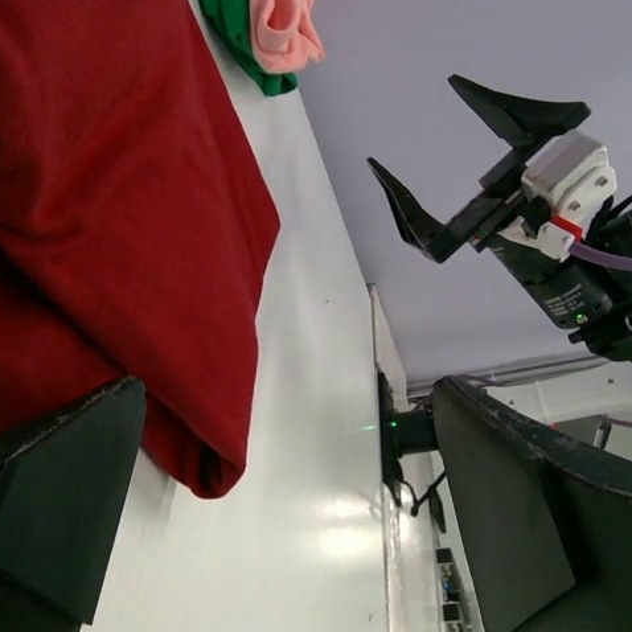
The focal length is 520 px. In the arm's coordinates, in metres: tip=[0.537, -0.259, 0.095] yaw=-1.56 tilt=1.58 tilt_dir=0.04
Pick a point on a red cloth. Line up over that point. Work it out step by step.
Red cloth: at (81, 222)
Going straight down, the gripper lands at: (73, 427)
Offset right in the picture ≈ -0.050 m
Offset up in the picture ≈ 0.032 m
Picture right, in the arm's axes = (cos(yaw), sin(yaw)) = (cos(-1.56), sin(-1.56)) = (0.011, -1.000)
Picture up, in the arm's axes = (-sin(yaw), cos(yaw)) = (1.000, 0.011)
Move = offset right × picture right + offset up × picture up = -0.050 × (0.011, -1.000) + 0.032 × (1.000, 0.011) = (0.031, 0.050) m
Goal = tip + move = (0.537, -0.259) + (0.031, 0.050) = (0.568, -0.209) m
Distance to move = √(0.031² + 0.050²) = 0.059 m
Already lined up (within 0.02 m)? 0.059 ≥ 0.02, so no
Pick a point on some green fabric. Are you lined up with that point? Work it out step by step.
Green fabric: at (228, 20)
Going straight down, the gripper lands at: (73, 427)
Offset right in the picture ≈ -0.007 m (as if seen from straight overhead; perspective puts the point's pixel right of the landing spot)
Offset up in the picture ≈ 0.319 m
Picture right, in the arm's axes = (cos(yaw), sin(yaw)) = (cos(-1.56), sin(-1.56)) = (0.011, -1.000)
Picture up, in the arm's axes = (-sin(yaw), cos(yaw)) = (1.000, 0.011)
Move = offset right × picture right + offset up × picture up = -0.007 × (0.011, -1.000) + 0.319 × (1.000, 0.011) = (0.319, 0.011) m
Goal = tip + move = (0.537, -0.259) + (0.319, 0.011) = (0.856, -0.248) m
Distance to move = √(0.319² + 0.011²) = 0.319 m
Lined up (within 0.02 m)? 0.319 ≥ 0.02, so no
